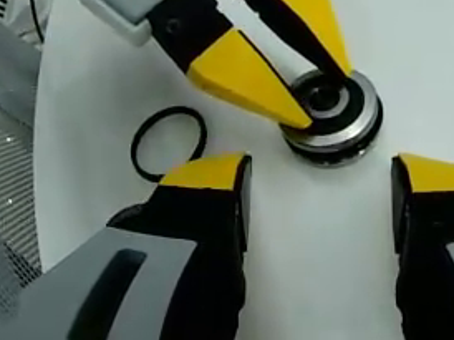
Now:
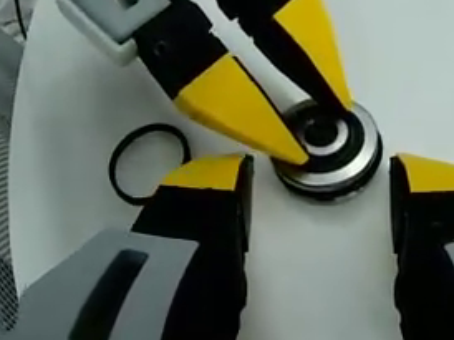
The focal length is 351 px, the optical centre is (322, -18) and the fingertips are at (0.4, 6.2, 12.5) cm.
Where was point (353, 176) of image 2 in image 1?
[355, 136]
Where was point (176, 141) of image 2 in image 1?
[193, 122]
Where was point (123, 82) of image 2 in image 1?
[140, 69]
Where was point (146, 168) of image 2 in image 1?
[166, 149]
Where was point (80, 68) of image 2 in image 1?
[99, 63]
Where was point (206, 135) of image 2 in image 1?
[217, 107]
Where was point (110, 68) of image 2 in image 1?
[127, 54]
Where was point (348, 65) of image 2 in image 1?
[348, 37]
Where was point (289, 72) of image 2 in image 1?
[292, 42]
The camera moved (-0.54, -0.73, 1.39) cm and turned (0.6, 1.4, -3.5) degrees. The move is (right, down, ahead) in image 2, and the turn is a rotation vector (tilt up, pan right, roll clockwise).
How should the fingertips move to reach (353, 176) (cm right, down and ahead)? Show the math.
Match in image 1: (355, 136)
Lens distortion: too large to triangulate
Depth ≈ 10.8 cm
Right of the camera ≈ 1.1 cm
Down from the camera ≈ 6.7 cm
Offset = (right, down, depth) - fingertips = (1.1, 6.7, 10.8) - (0.4, 6.2, 12.5) = (0.7, 0.5, -1.7) cm
Would closing now pinch that exact spot? yes
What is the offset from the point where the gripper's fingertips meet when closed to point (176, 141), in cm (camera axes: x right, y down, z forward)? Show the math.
Match in image 1: (193, 122)
Lens distortion: too large to triangulate
Depth ≈ 14.5 cm
Right of the camera ≈ -6.9 cm
Down from the camera ≈ 7.6 cm
Offset = (right, down, depth) - fingertips = (-6.9, 7.6, 14.5) - (0.4, 6.2, 12.5) = (-7.3, 1.4, 2.0) cm
Would closing now pinch that exact spot? no
